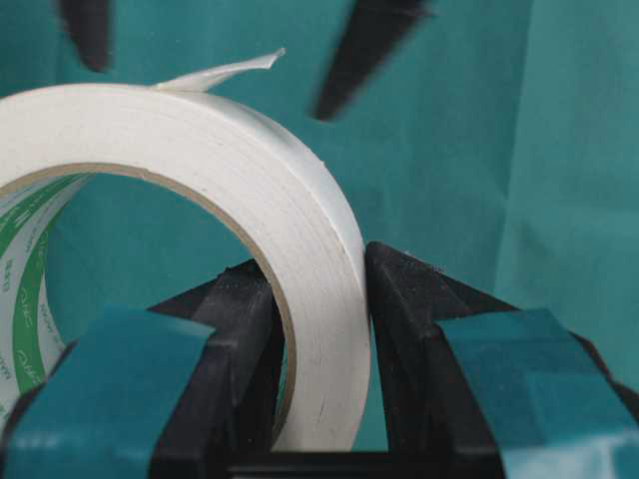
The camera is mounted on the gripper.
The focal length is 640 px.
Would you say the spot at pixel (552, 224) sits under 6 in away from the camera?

No.

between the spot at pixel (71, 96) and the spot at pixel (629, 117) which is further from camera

The spot at pixel (629, 117).

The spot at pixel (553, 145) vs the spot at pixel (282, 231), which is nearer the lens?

The spot at pixel (282, 231).

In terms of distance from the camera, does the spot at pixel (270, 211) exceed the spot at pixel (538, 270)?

No.

